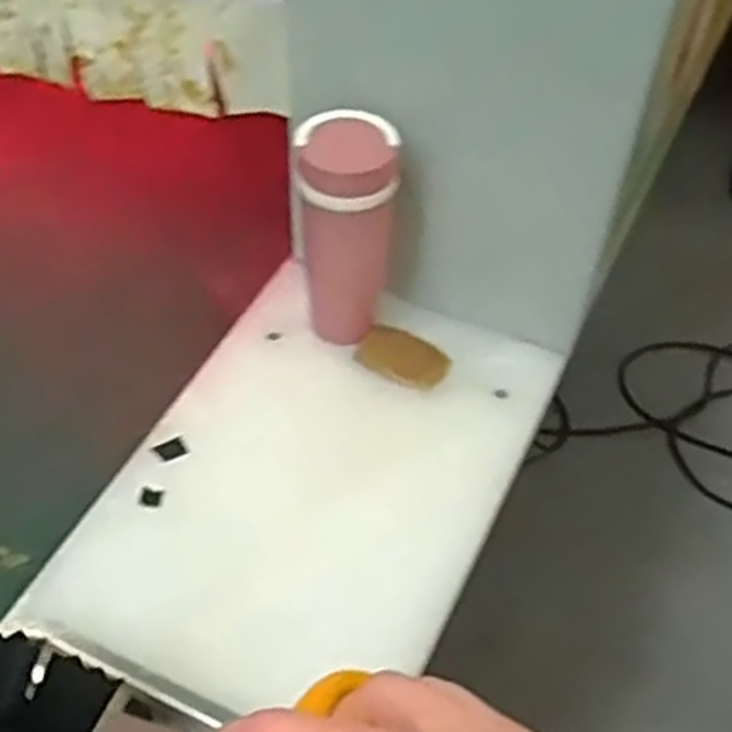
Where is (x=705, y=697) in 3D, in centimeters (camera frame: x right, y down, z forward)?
(49.5, 48.4, 143.7)

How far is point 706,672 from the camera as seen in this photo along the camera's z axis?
1.449 m

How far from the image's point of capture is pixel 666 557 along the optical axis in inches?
60.37

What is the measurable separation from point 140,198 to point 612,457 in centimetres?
96.9

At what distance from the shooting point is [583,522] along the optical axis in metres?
1.553

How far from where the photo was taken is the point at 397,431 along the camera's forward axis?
709mm

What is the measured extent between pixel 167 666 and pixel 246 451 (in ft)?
0.522

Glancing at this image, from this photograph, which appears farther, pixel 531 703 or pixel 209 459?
pixel 531 703

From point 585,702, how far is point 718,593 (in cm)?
28.3

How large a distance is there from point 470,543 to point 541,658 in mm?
868

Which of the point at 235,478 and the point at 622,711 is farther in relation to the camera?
the point at 622,711

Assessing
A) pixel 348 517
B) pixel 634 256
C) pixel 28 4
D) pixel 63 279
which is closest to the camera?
pixel 348 517

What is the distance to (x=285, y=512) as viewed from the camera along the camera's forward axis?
67.4 centimetres

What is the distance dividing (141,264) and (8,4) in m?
0.275

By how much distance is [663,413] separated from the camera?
179.1cm

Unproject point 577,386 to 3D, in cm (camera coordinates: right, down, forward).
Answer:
(42.7, 4.2, 201.4)

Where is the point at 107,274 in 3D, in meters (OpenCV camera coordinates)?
(-0.259, -0.091, 0.989)

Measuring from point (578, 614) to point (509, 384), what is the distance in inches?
32.46

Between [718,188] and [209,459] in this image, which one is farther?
[718,188]

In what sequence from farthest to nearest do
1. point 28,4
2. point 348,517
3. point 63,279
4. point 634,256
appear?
point 634,256 > point 63,279 > point 28,4 > point 348,517

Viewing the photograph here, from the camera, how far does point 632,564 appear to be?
1515mm

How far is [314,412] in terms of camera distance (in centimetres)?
71.4

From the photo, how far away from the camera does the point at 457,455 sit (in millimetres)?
695
